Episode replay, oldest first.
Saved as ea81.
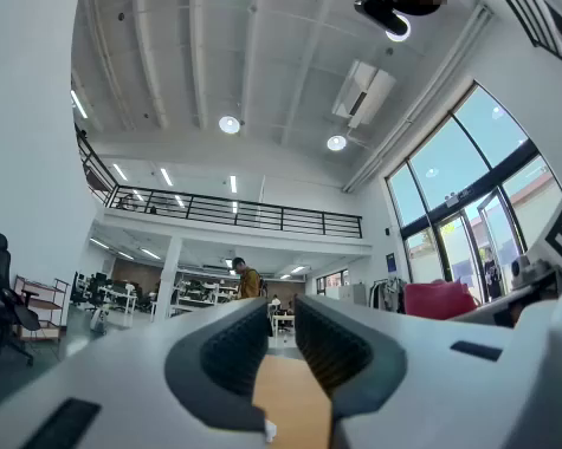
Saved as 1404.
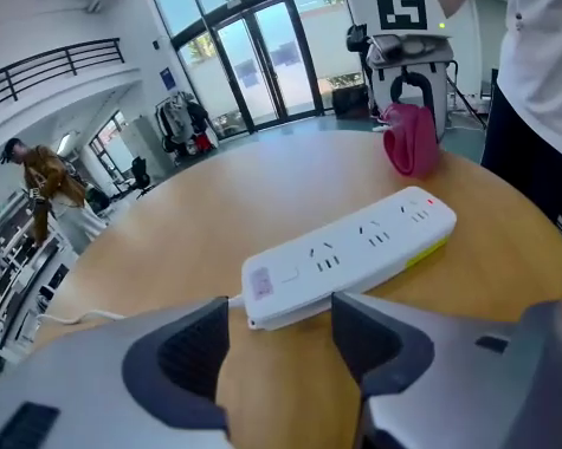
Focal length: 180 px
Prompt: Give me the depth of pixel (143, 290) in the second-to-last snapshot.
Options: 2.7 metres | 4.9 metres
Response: 4.9 metres

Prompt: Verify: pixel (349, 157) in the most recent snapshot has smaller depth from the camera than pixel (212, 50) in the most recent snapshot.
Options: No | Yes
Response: Yes

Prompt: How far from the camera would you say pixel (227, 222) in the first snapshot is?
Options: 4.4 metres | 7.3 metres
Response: 4.4 metres

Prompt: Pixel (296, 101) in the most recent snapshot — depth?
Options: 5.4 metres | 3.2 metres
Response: 3.2 metres

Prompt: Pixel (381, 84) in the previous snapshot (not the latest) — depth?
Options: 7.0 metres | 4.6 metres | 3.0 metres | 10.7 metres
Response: 3.0 metres

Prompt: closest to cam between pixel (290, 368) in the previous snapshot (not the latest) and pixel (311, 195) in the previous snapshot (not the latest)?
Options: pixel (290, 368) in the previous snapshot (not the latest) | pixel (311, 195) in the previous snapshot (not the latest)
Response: pixel (290, 368) in the previous snapshot (not the latest)

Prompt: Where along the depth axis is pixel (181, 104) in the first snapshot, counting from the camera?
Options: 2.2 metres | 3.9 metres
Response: 3.9 metres

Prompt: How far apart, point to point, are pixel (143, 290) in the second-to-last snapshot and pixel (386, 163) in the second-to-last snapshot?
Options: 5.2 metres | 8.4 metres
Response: 8.4 metres

